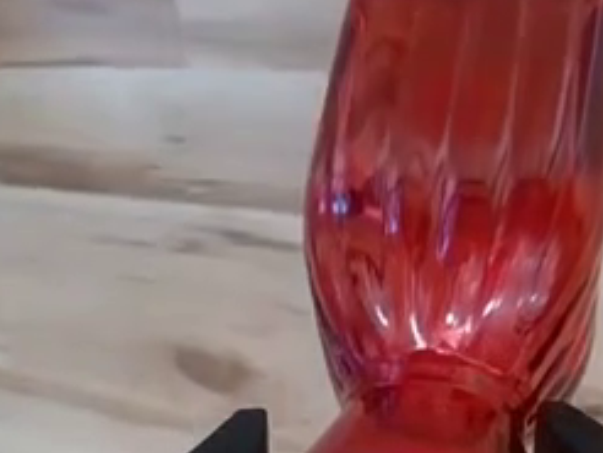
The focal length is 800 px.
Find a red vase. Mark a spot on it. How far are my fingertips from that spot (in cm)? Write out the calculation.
Where the fingertips would meet: pixel (404, 443), depth ≈ 10.9 cm
Red vase: pixel (462, 160), depth ≈ 11.5 cm
Ahead = object depth − fingertip depth = 11.5 − 10.9 = 0.6 cm
Right of the fingertips ≈ 0.9 cm
Down from the fingertips ≈ -4.0 cm
Total distance = √(ahead² + right² + down²) = √(0.6² + 0.9² + (-4.0)²) = 4.1 cm
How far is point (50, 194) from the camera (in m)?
0.29
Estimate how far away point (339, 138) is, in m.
0.12
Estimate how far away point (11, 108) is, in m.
0.28
